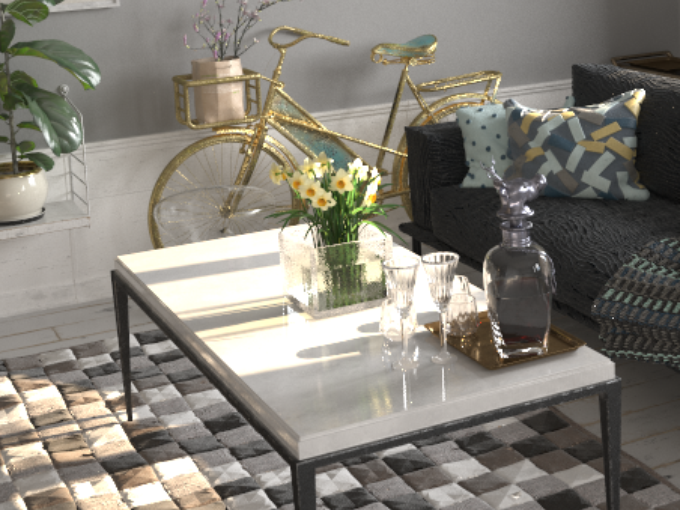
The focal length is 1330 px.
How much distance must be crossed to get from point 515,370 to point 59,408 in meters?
1.78

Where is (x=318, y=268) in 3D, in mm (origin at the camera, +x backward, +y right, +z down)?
(-3181, -49, 29)

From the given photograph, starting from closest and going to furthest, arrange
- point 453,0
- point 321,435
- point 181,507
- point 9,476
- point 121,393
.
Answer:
1. point 321,435
2. point 181,507
3. point 9,476
4. point 121,393
5. point 453,0

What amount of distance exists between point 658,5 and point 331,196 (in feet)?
10.4

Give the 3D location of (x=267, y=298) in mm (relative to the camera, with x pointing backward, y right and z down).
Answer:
(-3404, -178, 103)

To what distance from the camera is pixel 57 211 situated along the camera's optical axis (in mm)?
4916

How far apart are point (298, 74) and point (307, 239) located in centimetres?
204

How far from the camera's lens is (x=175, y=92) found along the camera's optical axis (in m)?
5.00

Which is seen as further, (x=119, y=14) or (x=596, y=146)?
(x=119, y=14)

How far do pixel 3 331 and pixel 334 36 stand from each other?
166 cm

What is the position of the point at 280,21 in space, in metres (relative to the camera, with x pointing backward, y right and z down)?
(-5.22, -0.24, -0.91)

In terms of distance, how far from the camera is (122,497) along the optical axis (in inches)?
140

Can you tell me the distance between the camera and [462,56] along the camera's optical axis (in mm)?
5575

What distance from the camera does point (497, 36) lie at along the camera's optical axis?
5.62 m

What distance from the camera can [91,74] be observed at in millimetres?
4719

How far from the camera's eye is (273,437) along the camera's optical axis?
2.71m

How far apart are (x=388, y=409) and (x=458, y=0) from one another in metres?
3.15

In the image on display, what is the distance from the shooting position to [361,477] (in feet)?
11.6

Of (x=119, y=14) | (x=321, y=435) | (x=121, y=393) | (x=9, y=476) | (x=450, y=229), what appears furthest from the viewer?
(x=119, y=14)

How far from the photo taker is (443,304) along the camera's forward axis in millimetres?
2869

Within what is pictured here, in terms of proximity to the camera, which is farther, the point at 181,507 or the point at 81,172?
the point at 81,172

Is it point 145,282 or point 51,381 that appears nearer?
point 145,282

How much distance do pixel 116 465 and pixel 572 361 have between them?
4.66ft
